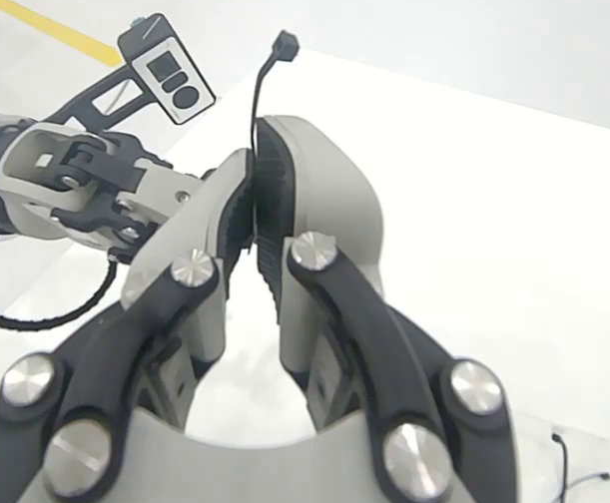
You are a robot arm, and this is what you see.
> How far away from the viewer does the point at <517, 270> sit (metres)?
0.401m
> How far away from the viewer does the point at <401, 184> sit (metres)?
0.460m
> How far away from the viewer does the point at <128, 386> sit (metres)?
0.071m
